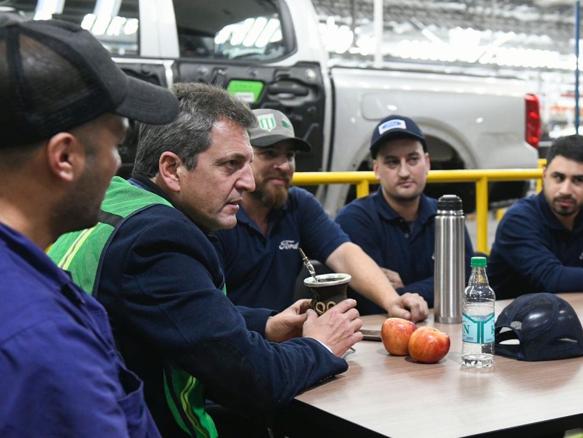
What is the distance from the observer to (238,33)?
5.15 metres

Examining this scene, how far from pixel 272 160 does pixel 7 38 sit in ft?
6.53

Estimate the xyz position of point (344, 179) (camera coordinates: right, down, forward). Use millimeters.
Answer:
(280, -207, 3851)

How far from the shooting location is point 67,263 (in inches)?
66.4

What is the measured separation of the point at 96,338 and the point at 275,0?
453cm

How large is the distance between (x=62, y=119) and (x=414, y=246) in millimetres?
2452

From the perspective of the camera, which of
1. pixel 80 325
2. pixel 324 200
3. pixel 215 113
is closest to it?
pixel 80 325

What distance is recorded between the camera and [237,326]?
1.60 meters

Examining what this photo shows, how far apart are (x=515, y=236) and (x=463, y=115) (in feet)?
8.83

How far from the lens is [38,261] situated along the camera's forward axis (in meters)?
1.01

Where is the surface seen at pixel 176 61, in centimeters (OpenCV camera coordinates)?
(-73, -99, 466)

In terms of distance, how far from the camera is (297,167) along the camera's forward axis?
16.8ft

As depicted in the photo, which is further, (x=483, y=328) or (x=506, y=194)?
(x=506, y=194)

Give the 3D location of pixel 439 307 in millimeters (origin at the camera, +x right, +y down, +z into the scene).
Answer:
(483, 291, 2396)

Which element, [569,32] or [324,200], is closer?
[324,200]

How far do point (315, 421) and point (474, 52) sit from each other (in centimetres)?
1558

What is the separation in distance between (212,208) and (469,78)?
4.52 meters

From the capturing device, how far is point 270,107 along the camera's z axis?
16.2 feet

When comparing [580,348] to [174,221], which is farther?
[580,348]

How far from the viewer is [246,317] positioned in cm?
218

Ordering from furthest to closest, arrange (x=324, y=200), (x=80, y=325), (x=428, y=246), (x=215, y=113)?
(x=324, y=200) > (x=428, y=246) > (x=215, y=113) > (x=80, y=325)

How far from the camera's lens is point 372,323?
96.2 inches

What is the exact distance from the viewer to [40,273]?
3.30 ft
